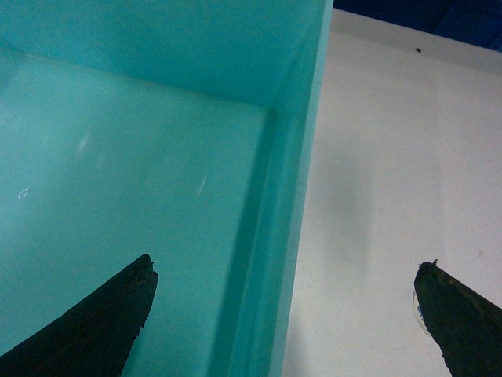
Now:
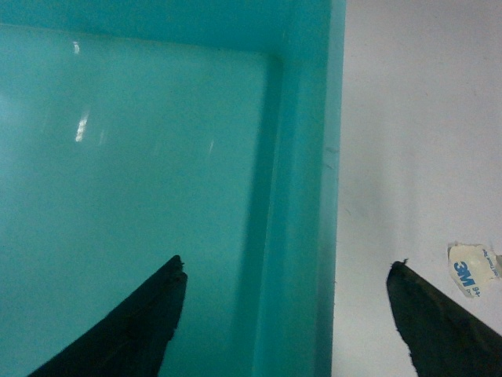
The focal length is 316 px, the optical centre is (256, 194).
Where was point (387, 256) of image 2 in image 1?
[364, 298]
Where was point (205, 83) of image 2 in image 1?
[209, 127]
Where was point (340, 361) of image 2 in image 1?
out of view
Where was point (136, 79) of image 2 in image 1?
[145, 117]
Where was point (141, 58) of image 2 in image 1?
[151, 98]
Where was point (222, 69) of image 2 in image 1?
[225, 116]
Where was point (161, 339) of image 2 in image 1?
on the gripper
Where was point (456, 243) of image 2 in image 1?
hidden
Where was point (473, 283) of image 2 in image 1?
hidden
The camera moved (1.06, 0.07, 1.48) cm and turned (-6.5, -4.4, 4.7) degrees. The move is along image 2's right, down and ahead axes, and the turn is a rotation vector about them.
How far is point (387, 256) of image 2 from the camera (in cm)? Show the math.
In image 1: (364, 298)
Lens distortion: small
Without the rotation = (364, 298) rotated by (6.5, 4.4, -4.7) degrees = (395, 252)
Disparity in x = 395 - 387 = 8 px, too small to triangulate
Depth: about 16.2 cm
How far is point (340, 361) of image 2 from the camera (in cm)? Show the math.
In image 1: out of view, so can't triangulate
Depth: about 14.6 cm
